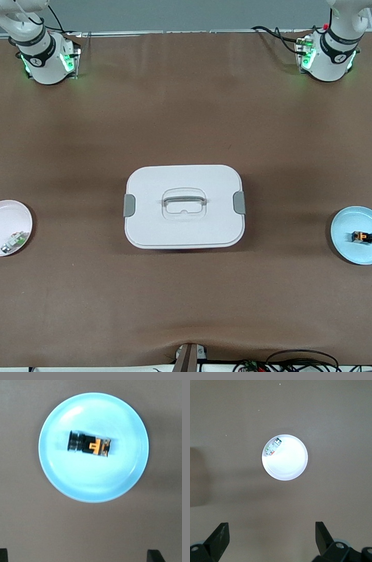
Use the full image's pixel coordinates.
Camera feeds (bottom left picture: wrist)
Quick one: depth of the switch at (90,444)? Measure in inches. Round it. Approx. 15 in
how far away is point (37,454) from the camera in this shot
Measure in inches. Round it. Approx. 17 in
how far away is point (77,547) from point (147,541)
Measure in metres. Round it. Approx. 0.14 m
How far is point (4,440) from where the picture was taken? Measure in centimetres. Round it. Approx. 42 cm
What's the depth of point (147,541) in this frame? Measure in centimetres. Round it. Approx. 46 cm
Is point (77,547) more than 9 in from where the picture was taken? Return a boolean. True
